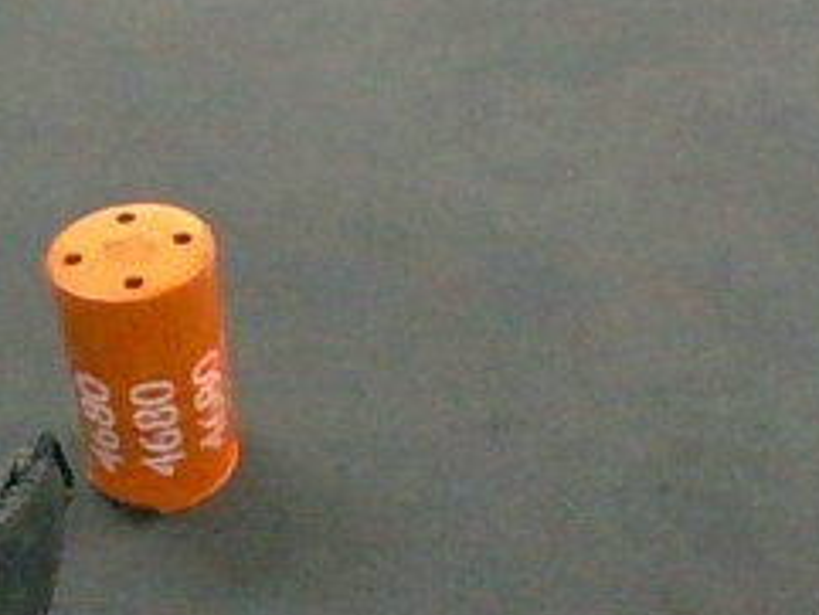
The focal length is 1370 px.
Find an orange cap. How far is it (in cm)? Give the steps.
Position in the image: (151, 361)
Opposite edges: (120, 206), (181, 510)
Size in the image = √((181 - 120)² + (510 - 206)²) = 310 px
Physical size ≈ 8.9 cm
Depth = focal length · physical size / size in the image = 1370 · 8.9 / 310 = 39.3 cm
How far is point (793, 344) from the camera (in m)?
0.468
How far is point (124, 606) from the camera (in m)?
0.365
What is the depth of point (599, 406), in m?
0.436
